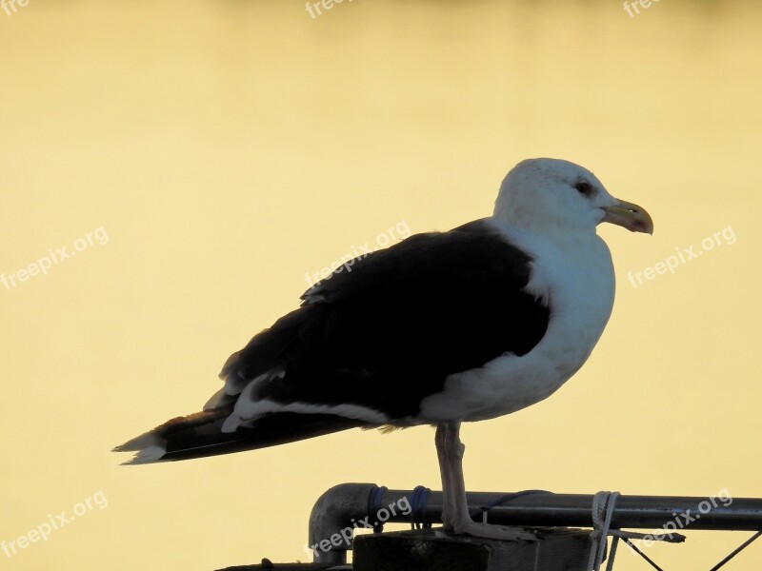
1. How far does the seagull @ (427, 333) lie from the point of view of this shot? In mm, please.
approx. 1540 mm
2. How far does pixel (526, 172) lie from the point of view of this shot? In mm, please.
approx. 1649 mm
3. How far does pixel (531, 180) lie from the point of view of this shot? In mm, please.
approx. 1642 mm
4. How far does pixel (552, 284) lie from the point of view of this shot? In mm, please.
approx. 1572 mm
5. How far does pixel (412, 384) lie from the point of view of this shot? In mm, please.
approx. 1531 mm
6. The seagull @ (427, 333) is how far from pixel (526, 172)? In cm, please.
approx. 22.8 cm
